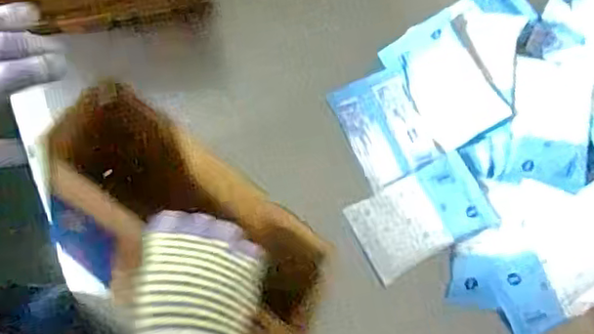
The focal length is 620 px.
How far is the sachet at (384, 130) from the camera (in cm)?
65.8
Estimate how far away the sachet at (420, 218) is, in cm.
62.4
